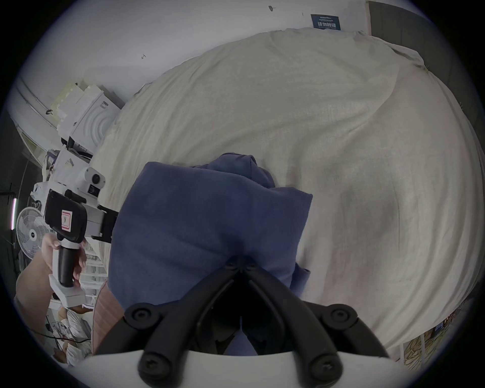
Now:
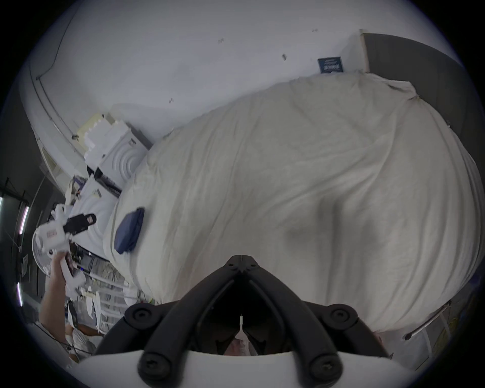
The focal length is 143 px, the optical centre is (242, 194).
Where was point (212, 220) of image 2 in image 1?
[139, 173]
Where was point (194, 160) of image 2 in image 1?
[147, 110]
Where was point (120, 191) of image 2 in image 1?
[91, 156]
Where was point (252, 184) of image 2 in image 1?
[186, 123]
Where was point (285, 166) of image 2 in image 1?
[231, 98]
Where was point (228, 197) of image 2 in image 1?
[159, 143]
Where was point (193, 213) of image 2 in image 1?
[128, 167]
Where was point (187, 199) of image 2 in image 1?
[127, 153]
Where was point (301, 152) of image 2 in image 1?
[258, 82]
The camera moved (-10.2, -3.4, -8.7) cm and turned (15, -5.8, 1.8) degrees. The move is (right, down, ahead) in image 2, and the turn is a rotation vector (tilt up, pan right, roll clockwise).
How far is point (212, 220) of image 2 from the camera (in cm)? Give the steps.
Same point in image 1: (139, 173)
Lens distortion: too large to triangulate
Depth ≈ 33.6 cm
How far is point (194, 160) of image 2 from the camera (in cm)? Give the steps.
Same point in image 1: (147, 110)
Lens distortion: too large to triangulate
Depth ≈ 55.1 cm
